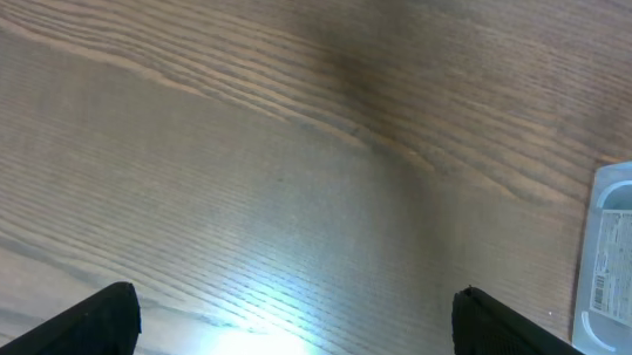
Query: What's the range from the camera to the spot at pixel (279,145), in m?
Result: ~0.34 m.
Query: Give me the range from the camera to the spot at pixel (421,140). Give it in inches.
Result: ~14 in.
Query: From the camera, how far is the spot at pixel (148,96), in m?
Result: ~0.34 m.
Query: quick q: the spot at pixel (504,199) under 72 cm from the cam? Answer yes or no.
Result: Yes.
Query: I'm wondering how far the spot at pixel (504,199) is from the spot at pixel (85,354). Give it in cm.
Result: ~34 cm.
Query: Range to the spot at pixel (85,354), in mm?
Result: ~72 mm.
